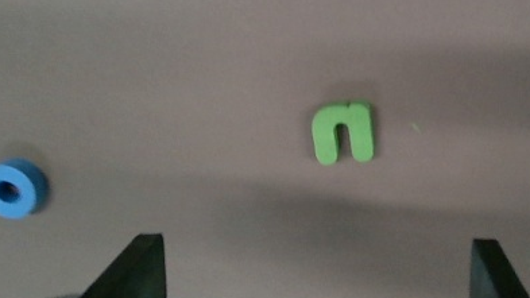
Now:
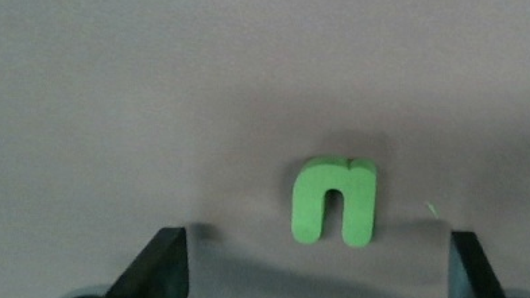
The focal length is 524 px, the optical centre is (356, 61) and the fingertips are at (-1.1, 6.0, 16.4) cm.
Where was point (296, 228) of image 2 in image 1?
[319, 155]
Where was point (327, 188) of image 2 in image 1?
[335, 123]
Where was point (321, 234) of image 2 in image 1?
[338, 156]
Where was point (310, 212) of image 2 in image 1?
[327, 142]
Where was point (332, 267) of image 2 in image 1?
[350, 180]
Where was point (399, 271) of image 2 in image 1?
[400, 175]
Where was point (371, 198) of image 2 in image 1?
[368, 126]
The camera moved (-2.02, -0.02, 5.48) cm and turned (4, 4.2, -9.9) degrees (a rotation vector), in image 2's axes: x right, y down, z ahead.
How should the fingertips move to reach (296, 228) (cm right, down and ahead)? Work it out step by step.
Match in image 1: (319, 155)
Lens distortion: small
Corrected for the turn = (319, 155) rotated by (-4, -4.2, 9.9) degrees = (260, 183)
Shift in y = 183 - 228 = -45 px
Pixels from centre = 183 - 61 = 122 px
Depth = (focal length · move down - pixels from centre · move ahead) / shift = (524 · (-0.02) - 122 · 5.48) / (-45) = (-10.48 - 668.56) / (-45) = -679.04 / (-45) = 15.1 cm
Right of the camera = (x - centre x) · depth / focal length = (296 - 356) · 15.1 / 524 = -1.7 cm
Down from the camera = (y - centre y) · depth / focal length = (228 - 61) · 15.1 / 524 = 4.8 cm
Offset = (right, down, depth) - fingertips = (-1.7, 4.8, 15.1) - (-1.1, 6.0, 16.4) = (-0.6, -1.2, -1.3) cm
Between the fingers? maybe
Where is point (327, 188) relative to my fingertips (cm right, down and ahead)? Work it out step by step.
Match in image 1: (335, 123)
Lens distortion: small
Corrected for the turn = (335, 123) rotated by (-4, -4.2, 9.9) degrees = (282, 153)
Shift in x = 282 - 327 = -45 px
Pixels from centre = 282 - 356 = -74 px
Depth = (focal length · move right - pixels from centre · move ahead) / shift = (524 · (-2.02) - (-74) · 5.48) / (-45) = (-1058.48 - (-405.52)) / (-45) = -652.96 / (-45) = 14.5 cm
Right of the camera = (x - centre x) · depth / focal length = (327 - 356) · 14.5 / 524 = -0.8 cm
Down from the camera = (y - centre y) · depth / focal length = (188 - 61) · 14.5 / 524 = 3.5 cm
Offset = (right, down, depth) - fingertips = (-0.8, 3.5, 14.5) - (-1.1, 6.0, 16.4) = (0.3, -2.5, -1.9) cm
Between the fingers? no
